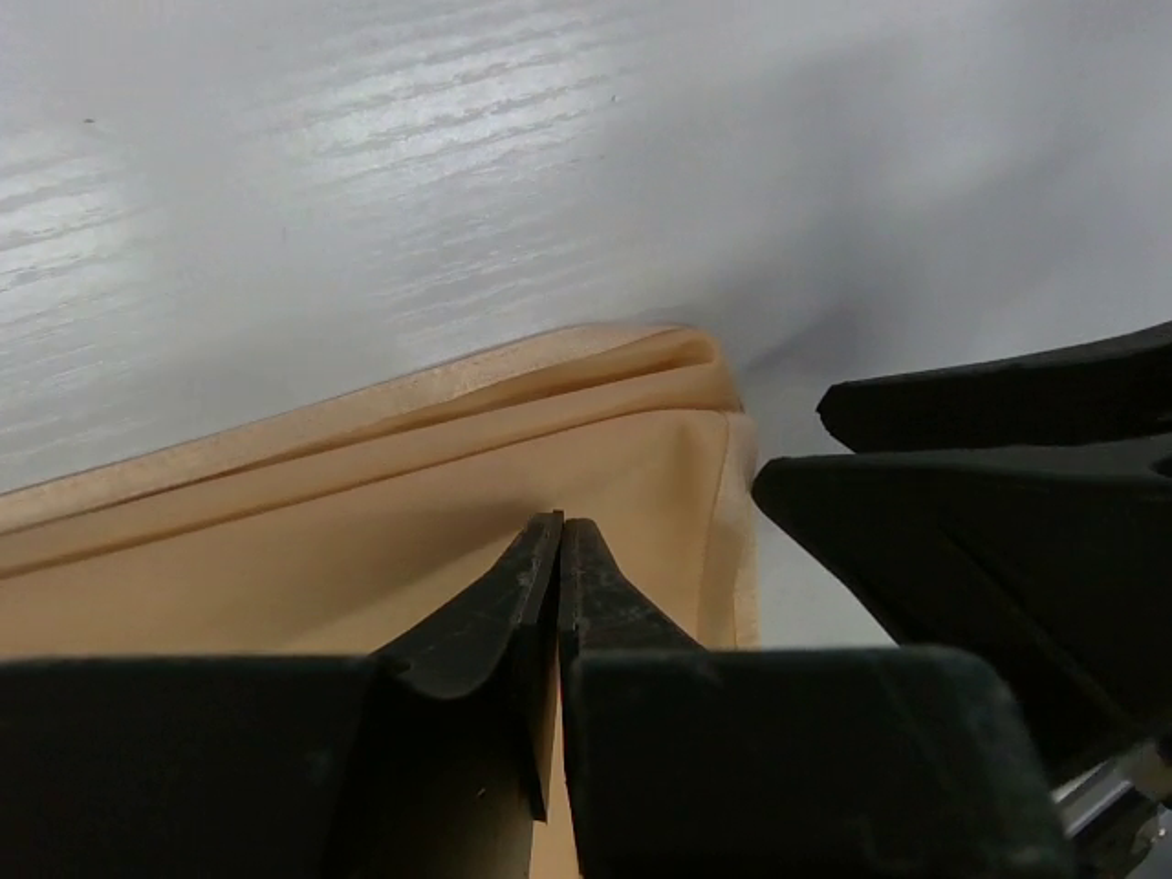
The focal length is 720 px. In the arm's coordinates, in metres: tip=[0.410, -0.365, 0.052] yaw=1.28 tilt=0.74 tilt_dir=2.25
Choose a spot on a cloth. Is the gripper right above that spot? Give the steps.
Cloth: pixel (312, 530)
Spot straight below the gripper: (511, 484)
Gap right in the picture: about -0.047 m
Gap up in the picture: about -0.004 m
Picture right, in the arm's axes = (cos(yaw), sin(yaw)) = (cos(1.28), sin(1.28)) = (0.287, 0.958)
Picture up, in the arm's axes = (-sin(yaw), cos(yaw)) = (-0.958, 0.287)
Move = gap right * picture right + gap up * picture up = -0.047 * (0.287, 0.958) + (-0.004) * (-0.958, 0.287) = (-0.010, -0.046) m
Target = tip + move = (0.410, -0.365) + (-0.010, -0.046) = (0.400, -0.411) m
Distance to move = sqrt((-0.010)^2 + (-0.046)^2) = 0.047 m
Lined up (within 0.02 m)? 0.047 >= 0.02, so no
